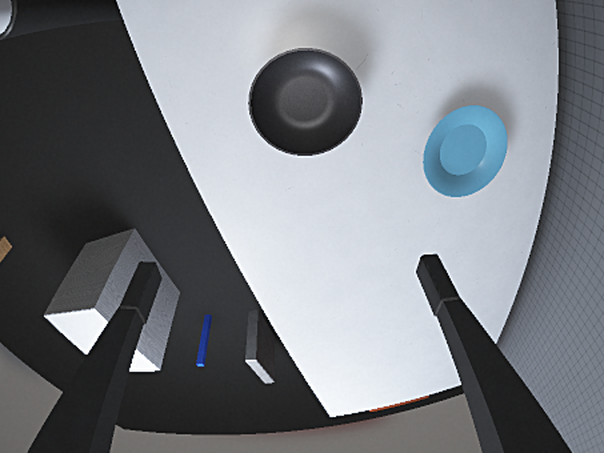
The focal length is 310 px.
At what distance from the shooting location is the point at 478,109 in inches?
15.17

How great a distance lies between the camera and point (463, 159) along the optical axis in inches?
17.61

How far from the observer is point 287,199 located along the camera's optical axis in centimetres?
48.0

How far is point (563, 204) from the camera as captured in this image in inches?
20.71

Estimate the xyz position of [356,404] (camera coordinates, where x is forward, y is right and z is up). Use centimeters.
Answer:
(103.2, 20.6, -66.3)

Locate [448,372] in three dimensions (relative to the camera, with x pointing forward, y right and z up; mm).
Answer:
(941, 515, -513)

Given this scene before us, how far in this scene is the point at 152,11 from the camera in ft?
0.973

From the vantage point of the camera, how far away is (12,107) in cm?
107.9

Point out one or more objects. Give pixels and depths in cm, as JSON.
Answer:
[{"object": "plate", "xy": [464, 151], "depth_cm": 43.9}, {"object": "bowl", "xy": [306, 101], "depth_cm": 38.6}]

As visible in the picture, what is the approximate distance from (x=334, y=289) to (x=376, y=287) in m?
0.088

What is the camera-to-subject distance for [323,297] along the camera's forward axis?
62.7 centimetres

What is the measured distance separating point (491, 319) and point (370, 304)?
0.414m

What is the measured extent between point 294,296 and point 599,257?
644mm

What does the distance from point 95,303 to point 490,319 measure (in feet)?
4.955

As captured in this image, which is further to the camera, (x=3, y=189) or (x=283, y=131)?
(x=3, y=189)

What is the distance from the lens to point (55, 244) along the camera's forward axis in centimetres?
164.8
